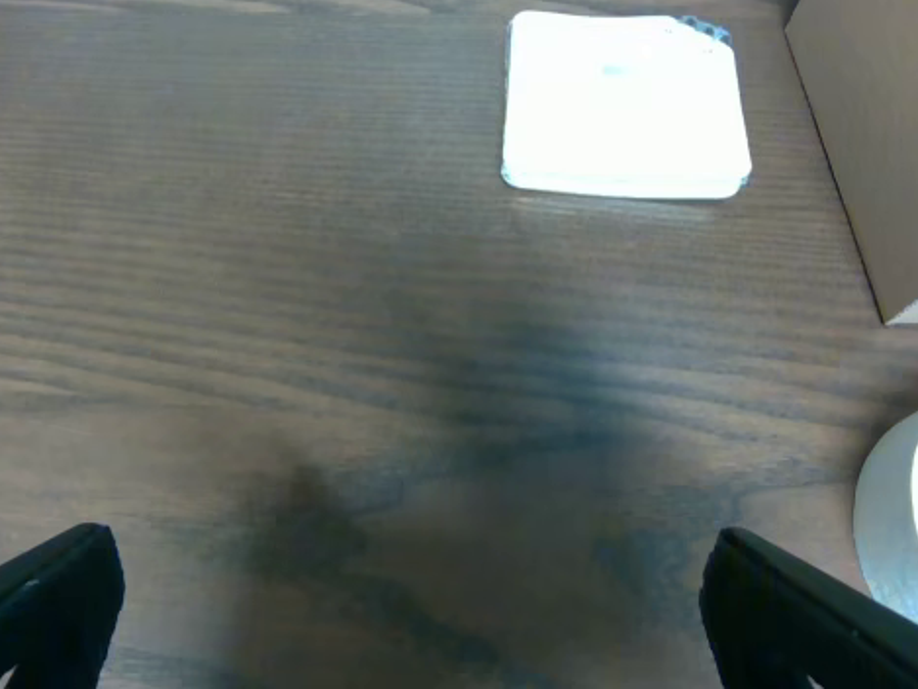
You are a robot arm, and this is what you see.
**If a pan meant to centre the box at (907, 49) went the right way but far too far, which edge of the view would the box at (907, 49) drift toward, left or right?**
left

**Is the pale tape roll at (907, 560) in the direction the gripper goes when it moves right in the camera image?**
yes

